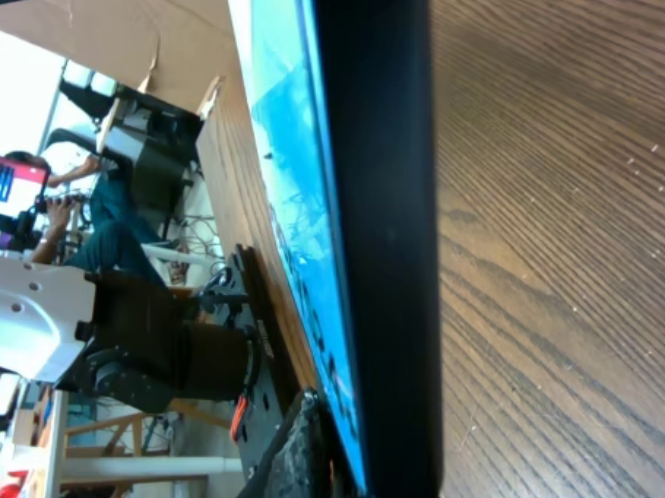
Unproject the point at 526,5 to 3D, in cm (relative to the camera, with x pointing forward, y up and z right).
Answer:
(28.6, 15.2, 12.1)

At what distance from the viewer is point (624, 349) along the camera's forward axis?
19.5cm

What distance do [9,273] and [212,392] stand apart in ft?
0.548

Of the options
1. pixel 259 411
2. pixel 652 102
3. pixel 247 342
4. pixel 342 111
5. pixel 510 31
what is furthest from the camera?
pixel 247 342

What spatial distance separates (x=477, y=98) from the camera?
0.991ft

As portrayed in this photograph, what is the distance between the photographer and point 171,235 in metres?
3.608

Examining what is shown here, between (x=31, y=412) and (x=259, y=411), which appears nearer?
(x=259, y=411)

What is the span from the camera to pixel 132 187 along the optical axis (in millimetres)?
3479

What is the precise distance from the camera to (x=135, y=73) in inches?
30.36

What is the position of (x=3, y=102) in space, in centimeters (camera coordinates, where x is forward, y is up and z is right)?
(326.0, 99.1, -222.2)

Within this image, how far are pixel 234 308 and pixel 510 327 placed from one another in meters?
0.285

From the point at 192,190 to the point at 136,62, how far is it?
2.851 m

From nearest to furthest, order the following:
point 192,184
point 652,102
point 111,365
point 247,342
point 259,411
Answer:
point 652,102
point 111,365
point 259,411
point 247,342
point 192,184

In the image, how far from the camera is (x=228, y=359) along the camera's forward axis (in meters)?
0.393

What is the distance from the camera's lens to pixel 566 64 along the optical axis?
25.1 cm

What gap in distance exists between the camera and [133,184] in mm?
3480

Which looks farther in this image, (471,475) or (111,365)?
(111,365)

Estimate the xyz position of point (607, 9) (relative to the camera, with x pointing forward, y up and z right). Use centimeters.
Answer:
(23.9, 12.6, 14.5)

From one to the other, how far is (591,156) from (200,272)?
299.6cm

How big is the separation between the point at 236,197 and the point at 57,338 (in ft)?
1.110

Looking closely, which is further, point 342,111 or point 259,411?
point 259,411

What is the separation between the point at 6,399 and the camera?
1.856m
